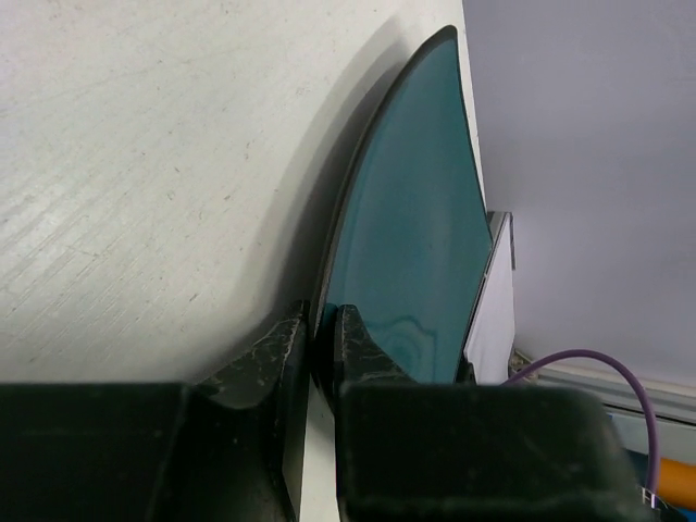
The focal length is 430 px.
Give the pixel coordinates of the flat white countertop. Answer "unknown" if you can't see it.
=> (141, 163)
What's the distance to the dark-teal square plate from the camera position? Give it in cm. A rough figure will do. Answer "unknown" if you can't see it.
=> Around 22 centimetres.
